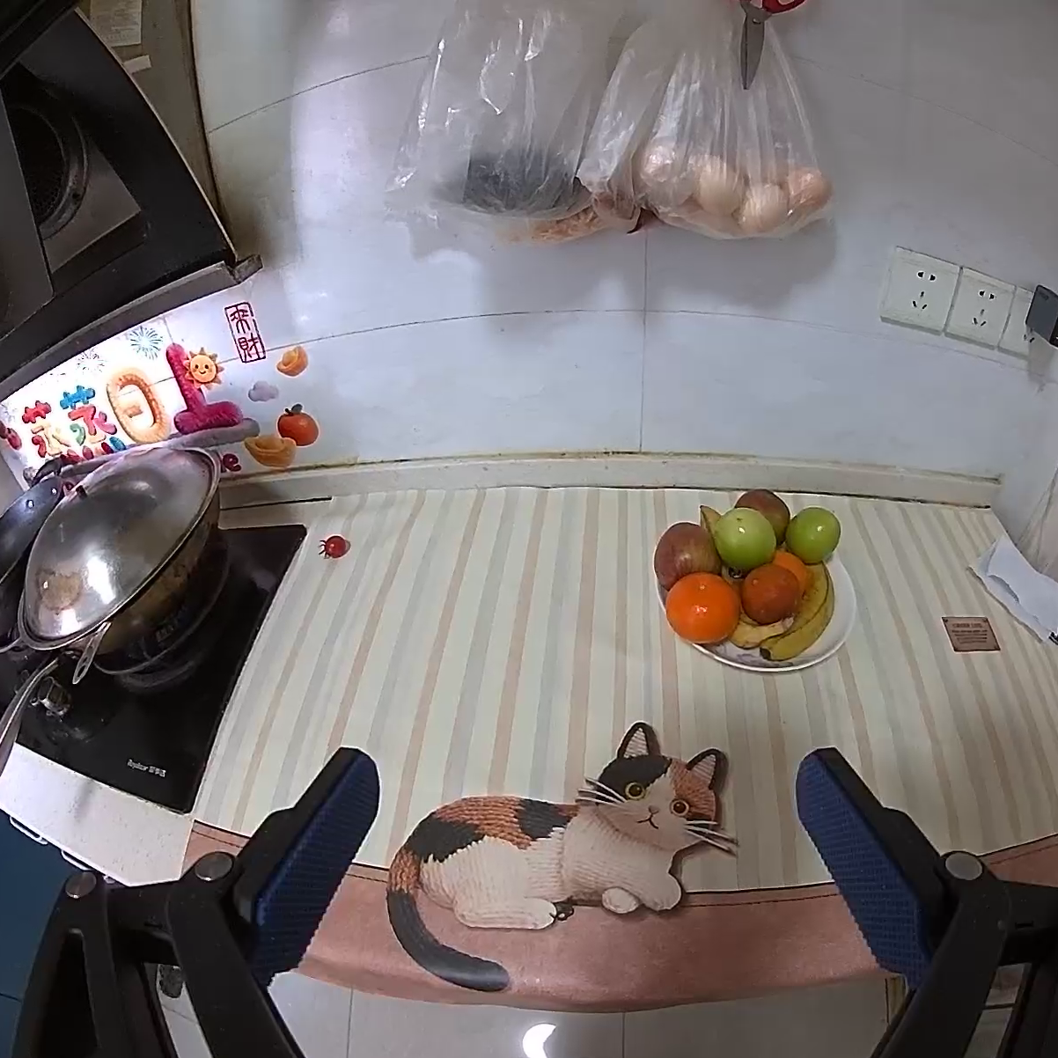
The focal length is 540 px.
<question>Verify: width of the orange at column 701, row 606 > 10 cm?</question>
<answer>no</answer>
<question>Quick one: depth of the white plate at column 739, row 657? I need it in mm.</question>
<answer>~485 mm</answer>
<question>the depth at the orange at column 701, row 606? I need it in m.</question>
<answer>~0.447 m</answer>
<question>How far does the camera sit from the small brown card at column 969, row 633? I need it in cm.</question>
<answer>~50.1 cm</answer>
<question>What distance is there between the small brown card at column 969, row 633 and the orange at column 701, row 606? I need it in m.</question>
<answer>~0.347 m</answer>
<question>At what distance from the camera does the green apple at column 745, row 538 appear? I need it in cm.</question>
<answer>~46.1 cm</answer>
